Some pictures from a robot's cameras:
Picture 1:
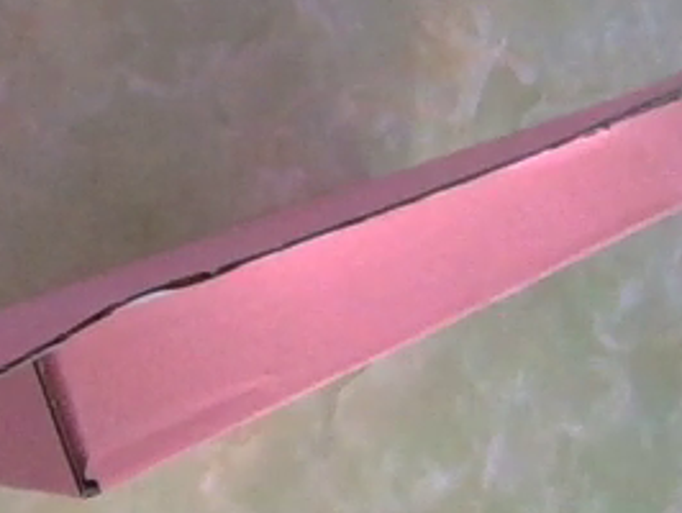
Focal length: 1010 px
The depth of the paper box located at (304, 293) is 18.4 centimeters.
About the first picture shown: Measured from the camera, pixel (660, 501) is 46.0 centimeters away.
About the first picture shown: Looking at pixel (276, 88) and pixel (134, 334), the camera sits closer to pixel (134, 334).
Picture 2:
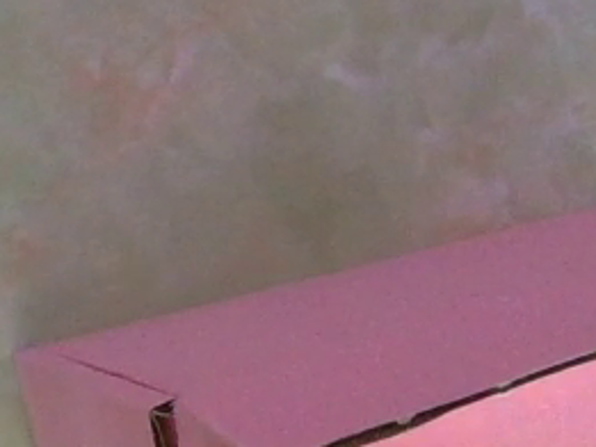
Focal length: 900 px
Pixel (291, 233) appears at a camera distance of 26.0 centimeters.
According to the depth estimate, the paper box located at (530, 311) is 16.2 centimeters from the camera.
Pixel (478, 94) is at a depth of 29.2 centimeters.
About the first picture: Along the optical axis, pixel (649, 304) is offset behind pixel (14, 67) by 18.5 centimeters.
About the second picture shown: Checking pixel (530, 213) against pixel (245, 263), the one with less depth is pixel (245, 263).
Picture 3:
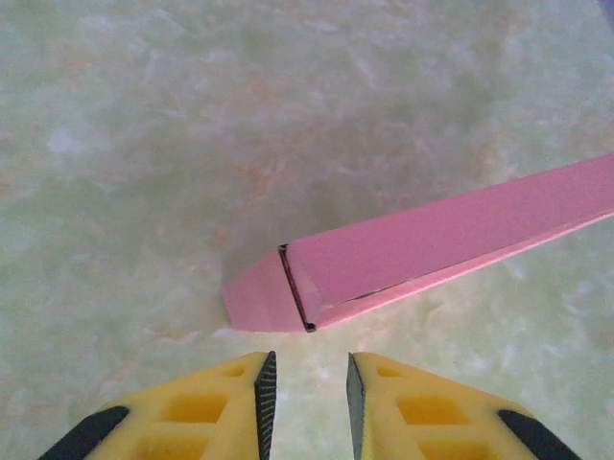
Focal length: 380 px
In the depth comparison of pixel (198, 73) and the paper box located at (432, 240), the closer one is the paper box located at (432, 240).
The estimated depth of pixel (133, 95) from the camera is 24.6 centimeters.
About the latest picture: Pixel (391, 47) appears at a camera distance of 33.6 centimeters.
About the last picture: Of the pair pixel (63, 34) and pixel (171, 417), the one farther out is pixel (63, 34).
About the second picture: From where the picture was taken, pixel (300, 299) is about 22.3 centimeters away.
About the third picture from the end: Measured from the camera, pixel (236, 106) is 34.4 centimeters away.
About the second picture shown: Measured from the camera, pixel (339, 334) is 16.9 centimeters away.
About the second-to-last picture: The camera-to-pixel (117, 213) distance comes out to 23.9 centimeters.
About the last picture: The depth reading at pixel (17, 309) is 19.7 centimeters.
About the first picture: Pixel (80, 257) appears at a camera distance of 29.9 centimeters.
